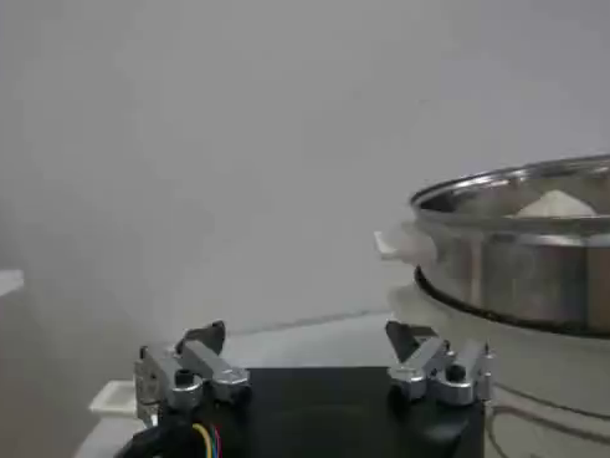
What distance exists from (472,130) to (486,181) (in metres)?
0.221

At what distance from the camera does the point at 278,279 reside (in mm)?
691

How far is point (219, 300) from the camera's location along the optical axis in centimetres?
70.1

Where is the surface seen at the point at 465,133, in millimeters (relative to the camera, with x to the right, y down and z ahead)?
(243, -144, 638)

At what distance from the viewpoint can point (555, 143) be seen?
2.099ft

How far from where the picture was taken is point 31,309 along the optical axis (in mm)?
709

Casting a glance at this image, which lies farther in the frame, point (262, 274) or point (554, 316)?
point (262, 274)

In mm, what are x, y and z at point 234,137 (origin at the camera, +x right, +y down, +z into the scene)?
(-112, -144, 644)

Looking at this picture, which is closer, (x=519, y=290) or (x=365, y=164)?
(x=519, y=290)

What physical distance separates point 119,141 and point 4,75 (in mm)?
209

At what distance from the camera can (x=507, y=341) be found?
10.96 inches

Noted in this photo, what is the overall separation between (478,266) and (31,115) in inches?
27.42

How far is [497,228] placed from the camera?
0.858ft

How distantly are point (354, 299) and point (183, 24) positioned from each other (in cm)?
50.9

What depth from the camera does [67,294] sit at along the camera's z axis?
70.3cm

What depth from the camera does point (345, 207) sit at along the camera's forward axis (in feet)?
2.178

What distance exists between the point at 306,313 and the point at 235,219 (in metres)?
0.199

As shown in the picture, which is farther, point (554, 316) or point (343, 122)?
point (343, 122)

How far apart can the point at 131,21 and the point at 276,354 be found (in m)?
0.547

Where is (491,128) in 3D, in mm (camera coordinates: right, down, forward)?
(281, -151, 636)

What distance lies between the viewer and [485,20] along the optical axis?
23.80 inches
